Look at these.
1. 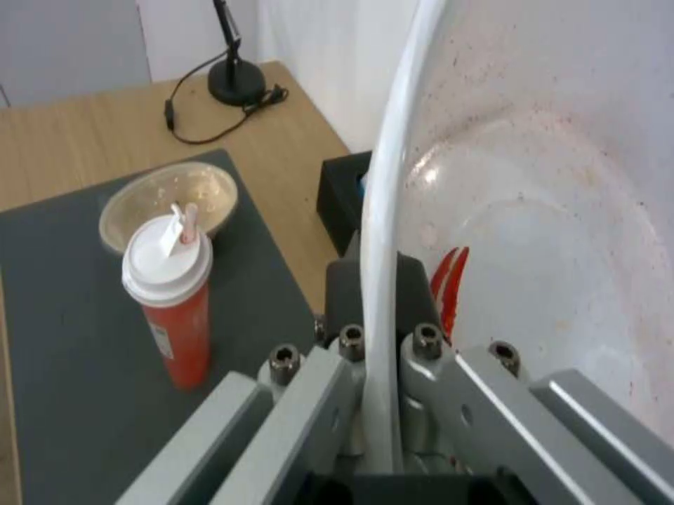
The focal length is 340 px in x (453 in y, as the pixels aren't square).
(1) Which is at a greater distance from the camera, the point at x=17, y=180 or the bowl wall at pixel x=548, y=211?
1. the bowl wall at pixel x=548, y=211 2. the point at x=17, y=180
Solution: 2.
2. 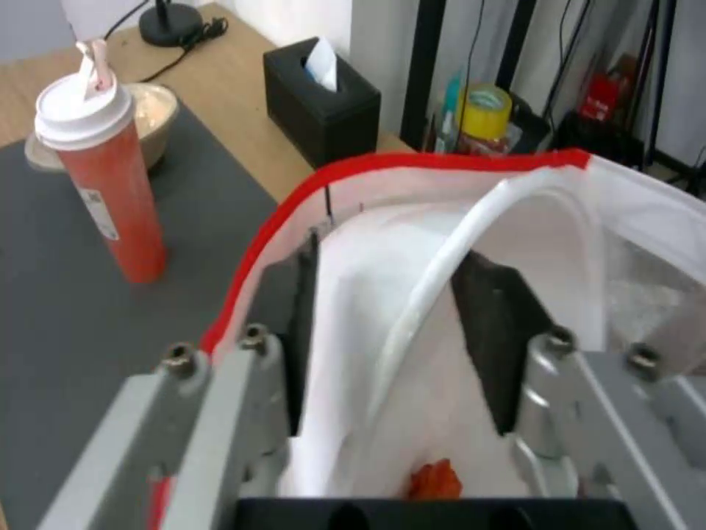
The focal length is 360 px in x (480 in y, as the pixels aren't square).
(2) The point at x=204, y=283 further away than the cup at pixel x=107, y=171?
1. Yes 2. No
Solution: 1.
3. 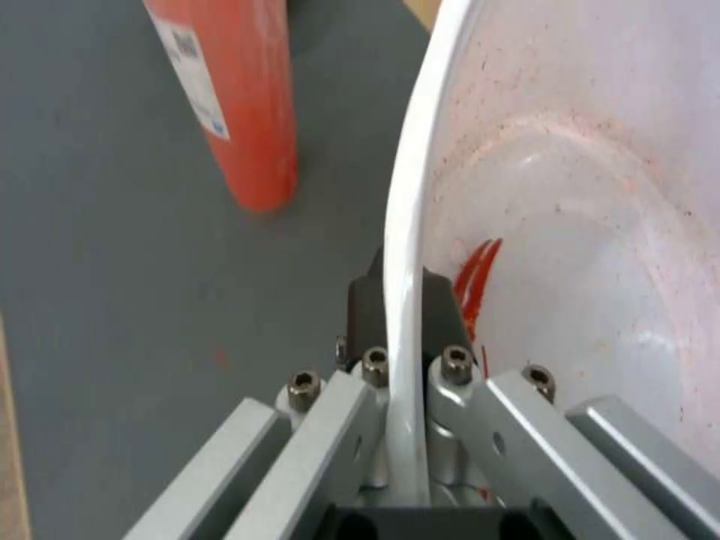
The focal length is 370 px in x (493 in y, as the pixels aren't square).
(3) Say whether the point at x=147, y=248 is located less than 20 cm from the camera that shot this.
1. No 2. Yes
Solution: 1.
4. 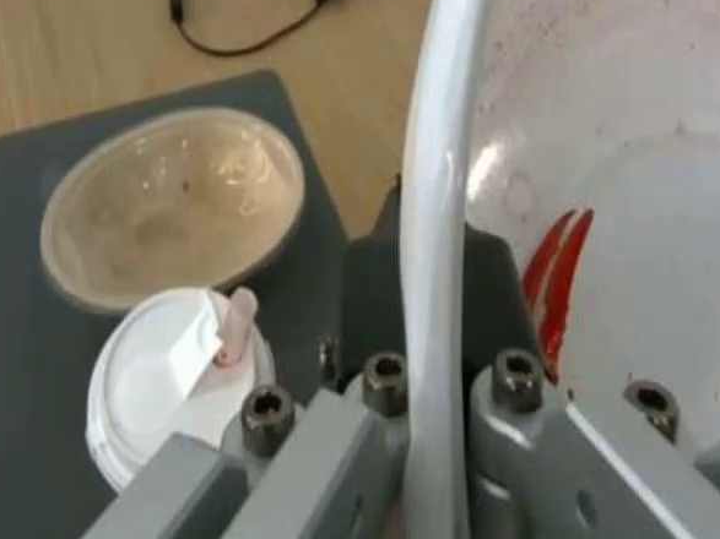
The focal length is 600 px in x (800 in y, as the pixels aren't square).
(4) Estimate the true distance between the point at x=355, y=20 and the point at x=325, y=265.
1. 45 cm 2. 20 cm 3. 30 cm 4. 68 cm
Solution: 3.
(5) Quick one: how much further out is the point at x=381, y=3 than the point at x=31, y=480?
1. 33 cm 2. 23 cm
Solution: 1.
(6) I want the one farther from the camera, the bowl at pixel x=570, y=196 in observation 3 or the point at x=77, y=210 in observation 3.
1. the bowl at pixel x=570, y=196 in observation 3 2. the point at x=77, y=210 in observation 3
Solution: 2.
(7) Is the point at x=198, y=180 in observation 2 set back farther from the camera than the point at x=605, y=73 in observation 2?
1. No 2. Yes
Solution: 1.
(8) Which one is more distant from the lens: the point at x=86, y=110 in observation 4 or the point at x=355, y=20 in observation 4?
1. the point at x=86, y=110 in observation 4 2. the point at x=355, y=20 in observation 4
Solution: 2.
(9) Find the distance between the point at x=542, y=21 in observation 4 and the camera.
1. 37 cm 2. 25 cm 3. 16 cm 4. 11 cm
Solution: 3.
